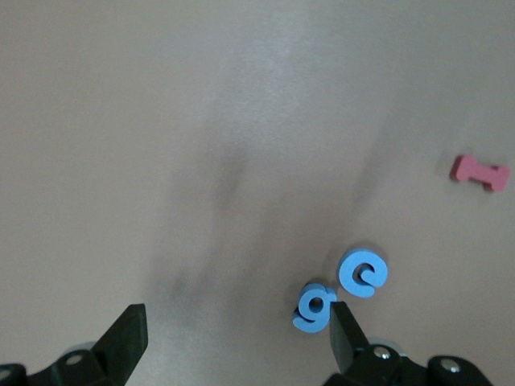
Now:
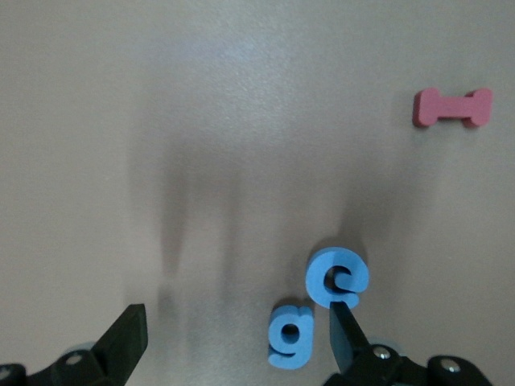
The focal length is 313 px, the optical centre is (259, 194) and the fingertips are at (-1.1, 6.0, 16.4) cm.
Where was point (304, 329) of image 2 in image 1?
[327, 303]
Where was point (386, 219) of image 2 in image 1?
[410, 239]
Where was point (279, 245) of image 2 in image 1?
[320, 239]
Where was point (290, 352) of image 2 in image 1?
[311, 319]
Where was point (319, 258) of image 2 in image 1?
[354, 254]
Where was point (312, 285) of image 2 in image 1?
[344, 273]
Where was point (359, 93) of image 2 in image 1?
[409, 145]
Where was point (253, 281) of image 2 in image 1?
[291, 262]
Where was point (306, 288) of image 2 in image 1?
[339, 274]
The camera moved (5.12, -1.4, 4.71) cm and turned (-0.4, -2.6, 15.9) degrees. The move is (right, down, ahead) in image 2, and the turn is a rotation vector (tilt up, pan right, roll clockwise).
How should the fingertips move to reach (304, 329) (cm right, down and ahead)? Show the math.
Same point in image 1: (327, 303)
Lens distortion: small
Without the rotation = (327, 303) rotated by (0.4, 2.6, -15.9) degrees = (369, 277)
Disparity in x = 369 − 304 = 65 px
Pixels from centre = 369 − 259 = 110 px
Depth = (focal length × move right − pixels from centre × move ahead) / disparity = (313 × 5.12 − 110 × 4.71) / 65 = (1602.56 − 518.1) / 65 = 1084.46 / 65 = 16.7 cm
Right of the camera = (x − centre x) × depth / focal length = (304 − 259) × 16.7 / 313 = 2.4 cm
Down from the camera = (y − centre y) × depth / focal length = (329 − 194) × 16.7 / 313 = 7.2 cm
From the fingertips = (right, down, depth) − fingertips = (2.4, 7.2, 16.7) − (-1.1, 6.0, 16.4) = (3.5, 1.2, 0.3) cm
Would closing now pinch that exact spot? maybe
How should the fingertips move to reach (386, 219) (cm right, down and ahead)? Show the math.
Same point in image 1: (410, 239)
Lens distortion: small
Without the rotation = (410, 239) rotated by (0.4, 2.6, -15.9) degrees = (434, 192)
Disparity in x = 434 − 386 = 48 px
Pixels from centre = 434 − 259 = 175 px
Depth = (focal length × move right − pixels from centre × move ahead) / disparity = (313 × 5.12 − 175 × 4.71) / 48 = (1602.56 − 824.25) / 48 = 778.31 / 48 = 16.2 cm
Right of the camera = (x − centre x) × depth / focal length = (386 − 259) × 16.2 / 313 = 6.6 cm
Down from the camera = (y − centre y) × depth / focal length = (219 − 194) × 16.2 / 313 = 1.3 cm
From the fingertips = (right, down, depth) − fingertips = (6.6, 1.3, 16.2) − (-1.1, 6.0, 16.4) = (7.7, -4.7, -0.2) cm
Would closing now pinch that exact spot? no
